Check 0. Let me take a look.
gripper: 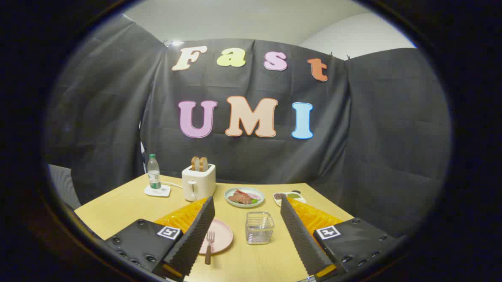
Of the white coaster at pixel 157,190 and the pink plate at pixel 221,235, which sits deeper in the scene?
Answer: The white coaster.
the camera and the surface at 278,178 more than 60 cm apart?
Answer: Yes.
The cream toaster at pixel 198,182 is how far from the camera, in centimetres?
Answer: 55.1 cm.
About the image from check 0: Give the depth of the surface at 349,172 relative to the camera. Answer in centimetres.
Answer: 83.9 cm.
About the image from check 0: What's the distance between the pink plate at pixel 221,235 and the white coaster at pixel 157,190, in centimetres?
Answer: 44.9 cm.
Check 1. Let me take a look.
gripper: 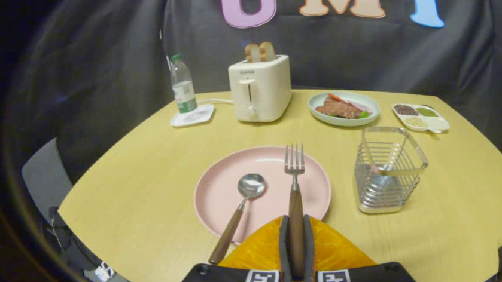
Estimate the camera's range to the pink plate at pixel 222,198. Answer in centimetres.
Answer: 30.8 cm.
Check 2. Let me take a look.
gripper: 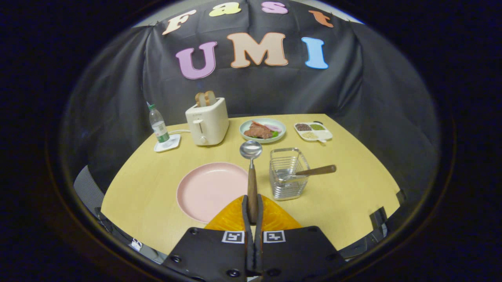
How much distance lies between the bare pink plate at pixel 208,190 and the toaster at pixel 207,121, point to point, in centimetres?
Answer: 27.5 cm.
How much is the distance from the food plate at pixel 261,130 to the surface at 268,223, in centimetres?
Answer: 45.2 cm.
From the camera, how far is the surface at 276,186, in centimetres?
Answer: 25.2 cm.
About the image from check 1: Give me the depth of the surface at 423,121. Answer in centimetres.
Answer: 36.4 cm.
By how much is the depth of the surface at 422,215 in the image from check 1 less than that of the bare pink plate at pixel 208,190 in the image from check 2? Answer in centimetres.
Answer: 13.8 cm.
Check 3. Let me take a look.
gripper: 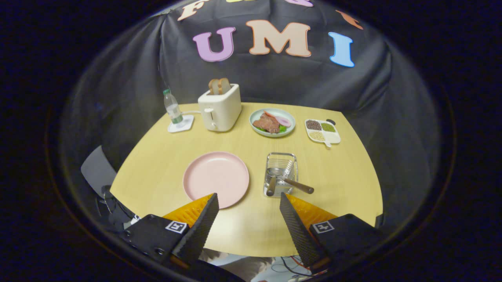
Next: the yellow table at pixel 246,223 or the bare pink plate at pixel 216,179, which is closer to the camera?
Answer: The yellow table.
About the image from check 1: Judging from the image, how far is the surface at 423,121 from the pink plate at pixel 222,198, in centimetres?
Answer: 52.7 cm.
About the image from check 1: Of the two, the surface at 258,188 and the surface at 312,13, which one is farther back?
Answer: The surface at 312,13.
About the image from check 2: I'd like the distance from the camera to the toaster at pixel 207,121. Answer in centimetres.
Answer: 44.0 cm.
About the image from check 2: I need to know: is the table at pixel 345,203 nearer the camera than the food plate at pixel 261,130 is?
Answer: Yes.
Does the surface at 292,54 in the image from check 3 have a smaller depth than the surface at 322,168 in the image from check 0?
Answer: Yes.
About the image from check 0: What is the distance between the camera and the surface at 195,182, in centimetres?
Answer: 54.6 cm.
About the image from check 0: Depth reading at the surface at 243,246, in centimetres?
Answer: 31.0 cm.
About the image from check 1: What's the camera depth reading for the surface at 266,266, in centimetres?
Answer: 7.5 cm.
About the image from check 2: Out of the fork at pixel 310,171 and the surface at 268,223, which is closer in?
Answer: The surface at 268,223.
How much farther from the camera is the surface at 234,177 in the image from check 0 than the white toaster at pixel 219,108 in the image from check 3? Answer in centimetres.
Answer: 54.1 cm.
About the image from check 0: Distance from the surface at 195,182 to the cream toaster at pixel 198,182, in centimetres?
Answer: 1.7 cm.
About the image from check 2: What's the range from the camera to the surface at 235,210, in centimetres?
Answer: 10.4 cm.
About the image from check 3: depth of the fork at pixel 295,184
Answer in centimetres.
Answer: 22.9 cm.
